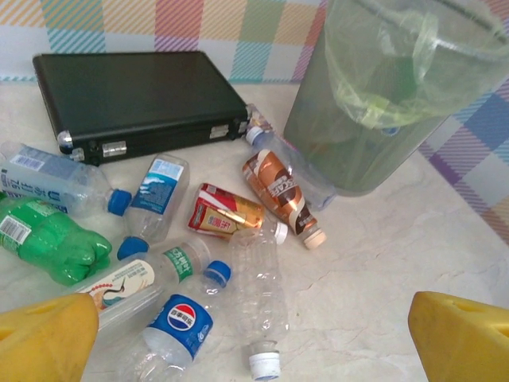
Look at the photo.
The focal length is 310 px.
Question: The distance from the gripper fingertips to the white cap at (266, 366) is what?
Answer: Looks like 25.1 cm.

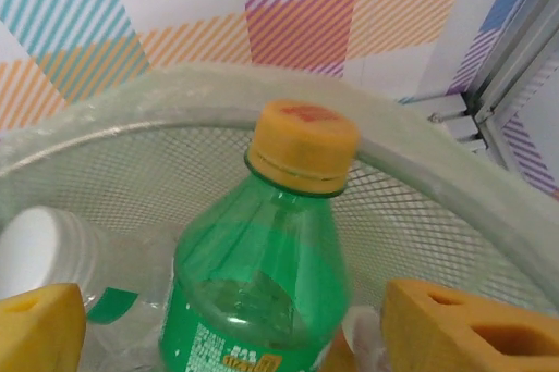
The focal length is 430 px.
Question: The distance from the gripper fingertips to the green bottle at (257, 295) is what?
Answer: Looks like 3.4 cm.

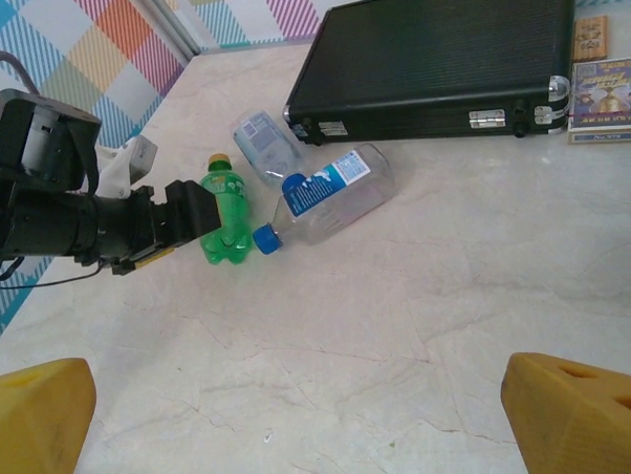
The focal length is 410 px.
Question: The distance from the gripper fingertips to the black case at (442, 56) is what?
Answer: Looks like 42.6 cm.

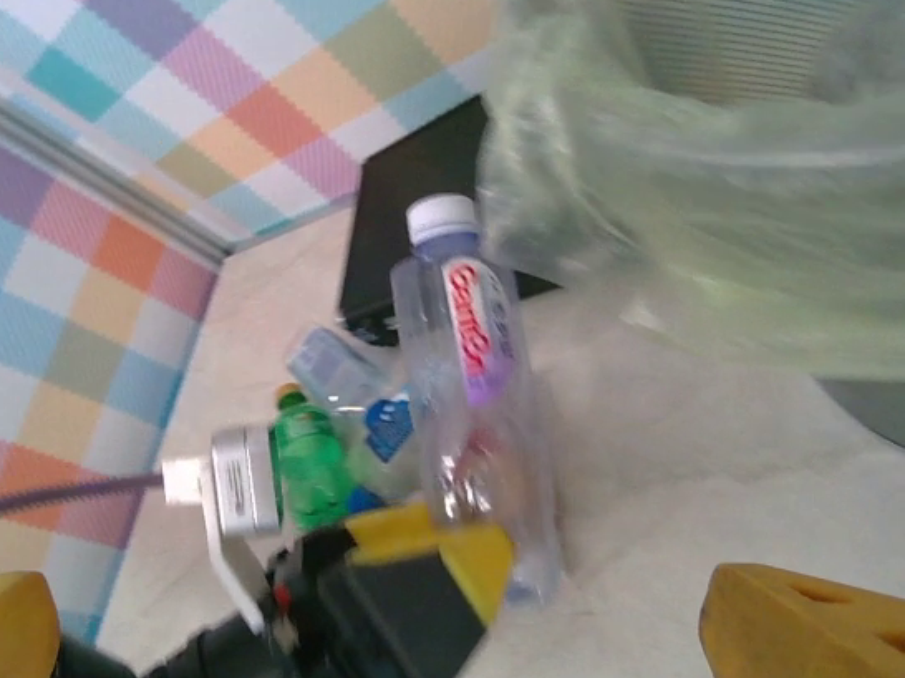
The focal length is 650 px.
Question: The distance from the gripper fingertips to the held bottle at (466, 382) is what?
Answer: Looks like 18.5 cm.

